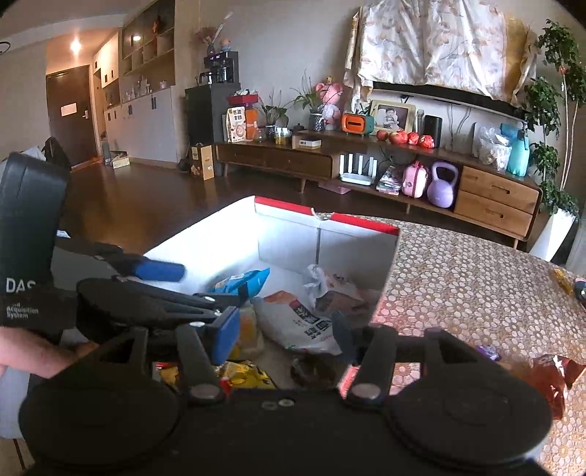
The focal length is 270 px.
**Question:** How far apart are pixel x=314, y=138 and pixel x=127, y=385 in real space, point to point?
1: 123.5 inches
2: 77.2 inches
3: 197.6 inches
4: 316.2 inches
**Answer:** 2

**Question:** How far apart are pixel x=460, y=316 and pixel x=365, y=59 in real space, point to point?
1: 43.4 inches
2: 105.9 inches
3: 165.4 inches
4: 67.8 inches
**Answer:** 4

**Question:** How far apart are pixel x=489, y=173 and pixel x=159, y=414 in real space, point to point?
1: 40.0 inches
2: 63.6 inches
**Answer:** 2

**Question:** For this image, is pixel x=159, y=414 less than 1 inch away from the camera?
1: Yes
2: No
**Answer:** 2

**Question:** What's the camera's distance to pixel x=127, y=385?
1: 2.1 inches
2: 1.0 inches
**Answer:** 1

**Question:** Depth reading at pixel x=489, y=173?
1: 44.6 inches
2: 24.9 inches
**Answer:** 1

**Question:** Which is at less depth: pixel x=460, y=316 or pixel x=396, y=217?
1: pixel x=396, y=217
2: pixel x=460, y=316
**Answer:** 2

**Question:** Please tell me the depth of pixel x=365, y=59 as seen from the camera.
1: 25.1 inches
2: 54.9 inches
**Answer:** 2

